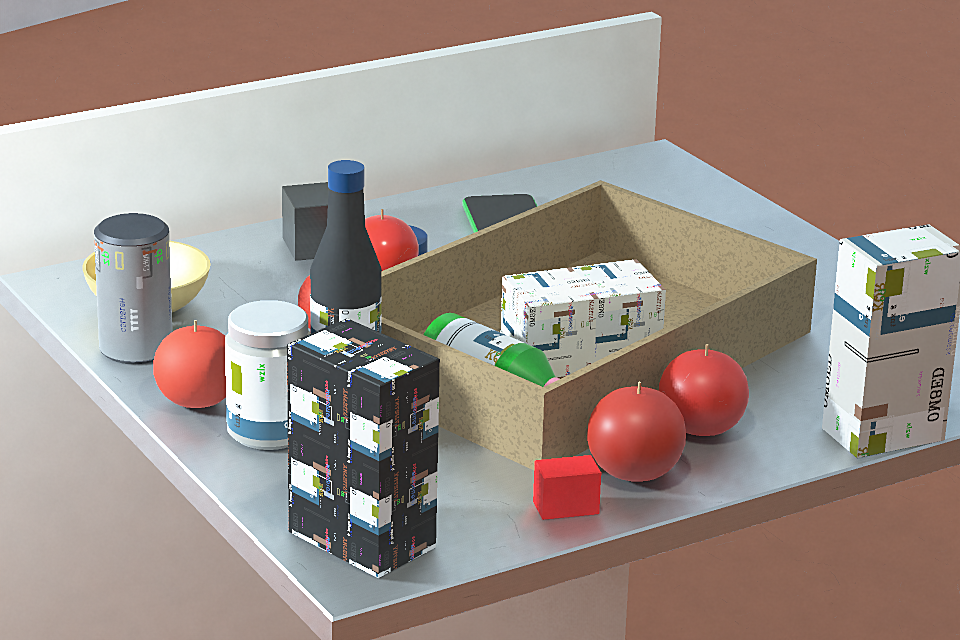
Could you tell me how far apart the jar near column 260, row 371 and the box near column 362, row 446 really are, in feet? Answer in a sentence. The distance of the jar near column 260, row 371 from the box near column 362, row 446 is about 0.7 ft.
Determine the distance from the can near column 132, row 286 to the block near column 567, row 487. Answer in feet. Answer in a sentence. Measured point to point, the can near column 132, row 286 and the block near column 567, row 487 are 1.5 ft apart.
What's the as-the-crow-flies distance from pixel column 526, row 263 to pixel column 875, row 263, in feet? Answer in a sentence. The 3D distance between pixel column 526, row 263 and pixel column 875, row 263 comes to 1.5 ft.
What is the distance between pixel column 772, row 273 and pixel column 417, row 34, measured point to point, in feet? Answer in a sentence. The distance from pixel column 772, row 273 to pixel column 417, row 34 is 10.3 ft.
Tell me how far into the scene the can near column 132, row 286 sits, measured from the camera. Answer in feet. Answer in a sentence. Measured from the camera, the can near column 132, row 286 is 7.3 ft away.
